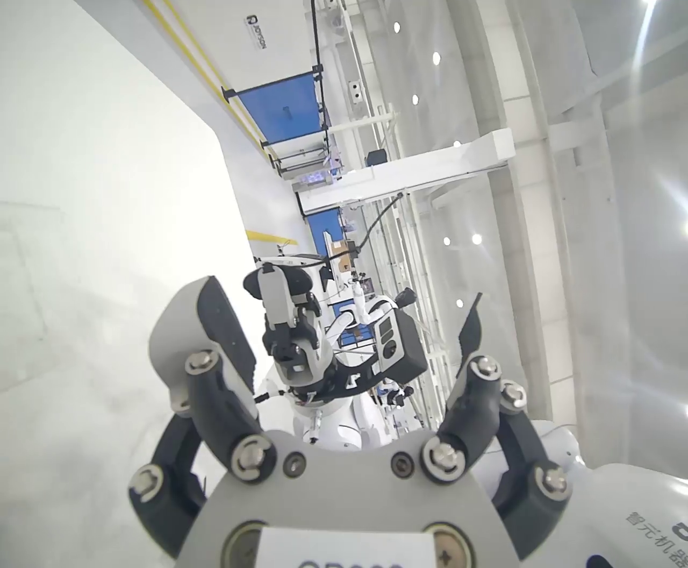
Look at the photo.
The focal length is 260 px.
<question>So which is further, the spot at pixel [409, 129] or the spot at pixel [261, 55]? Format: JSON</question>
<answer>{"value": "spot at pixel [409, 129]"}</answer>
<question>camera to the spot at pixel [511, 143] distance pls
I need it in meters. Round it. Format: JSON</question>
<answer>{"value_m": 3.6}</answer>
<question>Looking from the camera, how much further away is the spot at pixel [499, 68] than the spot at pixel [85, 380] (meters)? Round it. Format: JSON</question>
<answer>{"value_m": 3.3}</answer>
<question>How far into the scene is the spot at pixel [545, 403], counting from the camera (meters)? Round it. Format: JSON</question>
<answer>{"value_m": 4.2}</answer>
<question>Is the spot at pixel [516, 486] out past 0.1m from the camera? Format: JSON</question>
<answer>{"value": false}</answer>
